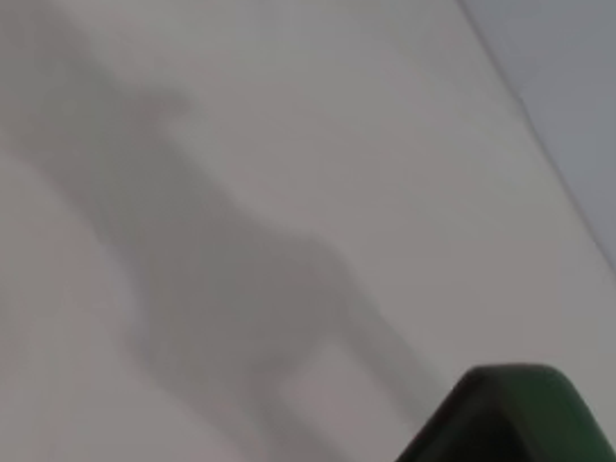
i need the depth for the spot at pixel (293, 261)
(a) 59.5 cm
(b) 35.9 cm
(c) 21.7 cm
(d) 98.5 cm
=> b
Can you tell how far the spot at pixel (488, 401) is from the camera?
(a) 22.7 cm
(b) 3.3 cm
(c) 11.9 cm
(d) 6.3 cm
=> a
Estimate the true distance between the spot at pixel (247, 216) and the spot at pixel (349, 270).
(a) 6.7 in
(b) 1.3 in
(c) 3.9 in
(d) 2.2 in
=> b
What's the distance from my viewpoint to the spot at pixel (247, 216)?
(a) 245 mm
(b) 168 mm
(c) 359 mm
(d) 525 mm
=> c
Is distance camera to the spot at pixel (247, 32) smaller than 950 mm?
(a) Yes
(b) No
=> a
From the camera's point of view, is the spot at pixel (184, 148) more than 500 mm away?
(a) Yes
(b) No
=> b
